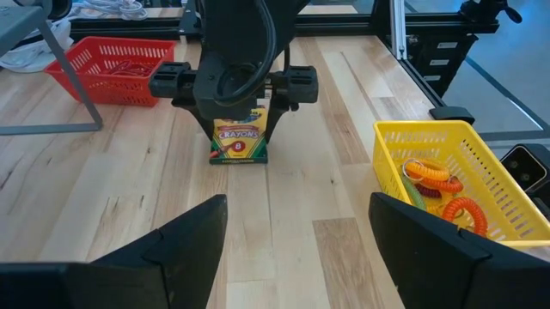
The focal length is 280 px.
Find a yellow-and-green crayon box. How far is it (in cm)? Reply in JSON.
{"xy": [239, 145], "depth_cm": 35.0}
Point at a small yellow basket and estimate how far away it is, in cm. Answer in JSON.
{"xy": [445, 142], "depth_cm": 32.8}
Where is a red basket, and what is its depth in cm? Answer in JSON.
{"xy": [98, 54], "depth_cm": 46.2}
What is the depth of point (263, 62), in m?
0.20
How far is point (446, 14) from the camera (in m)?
0.64
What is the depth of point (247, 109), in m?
0.25
